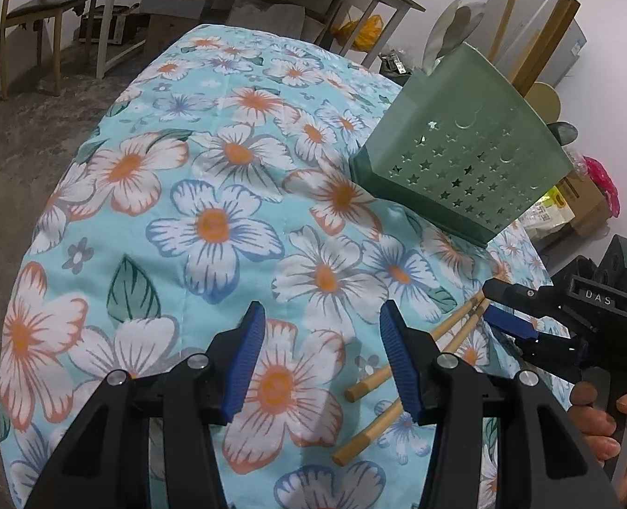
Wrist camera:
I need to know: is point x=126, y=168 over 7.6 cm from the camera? yes
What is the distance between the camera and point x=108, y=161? 12.7 cm
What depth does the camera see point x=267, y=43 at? 31.3 cm
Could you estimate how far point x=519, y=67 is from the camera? 12.4 cm
